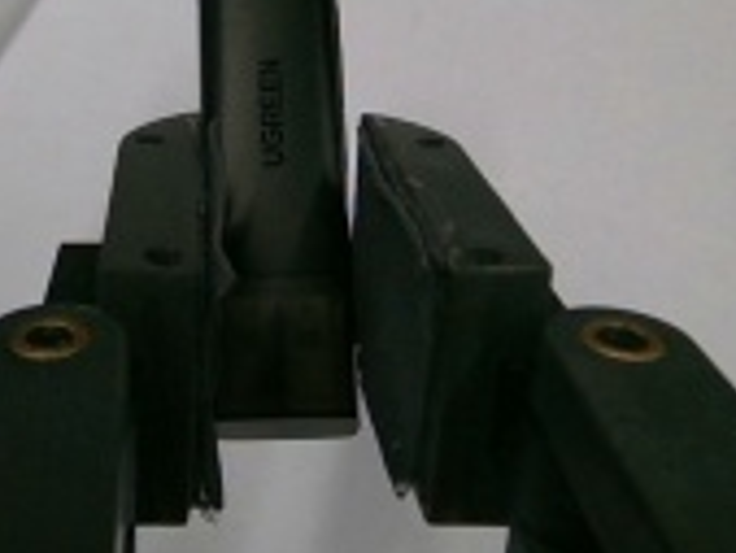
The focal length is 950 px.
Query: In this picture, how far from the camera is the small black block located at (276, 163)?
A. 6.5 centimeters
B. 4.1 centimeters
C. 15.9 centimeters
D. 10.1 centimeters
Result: D
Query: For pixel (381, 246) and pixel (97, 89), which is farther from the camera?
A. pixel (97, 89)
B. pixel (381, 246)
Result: A
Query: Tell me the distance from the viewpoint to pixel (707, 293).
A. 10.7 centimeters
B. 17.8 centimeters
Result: B
